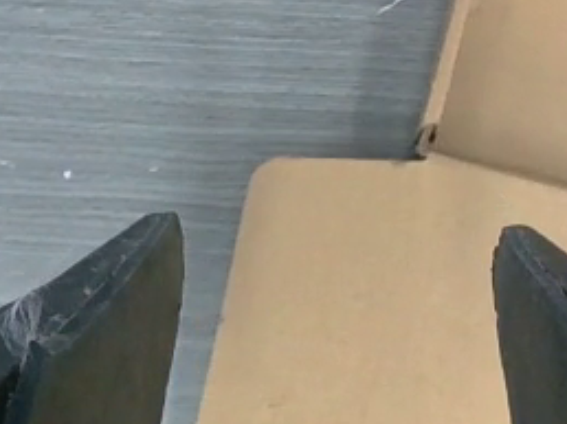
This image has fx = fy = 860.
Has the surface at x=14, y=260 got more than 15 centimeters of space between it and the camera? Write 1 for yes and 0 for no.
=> 1
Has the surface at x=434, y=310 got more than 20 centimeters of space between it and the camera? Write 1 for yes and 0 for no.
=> 1
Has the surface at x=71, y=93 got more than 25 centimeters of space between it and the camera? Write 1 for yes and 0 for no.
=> 1
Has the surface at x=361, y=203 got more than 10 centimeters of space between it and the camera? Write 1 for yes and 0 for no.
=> 1
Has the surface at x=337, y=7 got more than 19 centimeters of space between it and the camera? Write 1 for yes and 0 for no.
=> 1
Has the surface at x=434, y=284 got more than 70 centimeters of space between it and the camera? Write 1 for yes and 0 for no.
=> 0
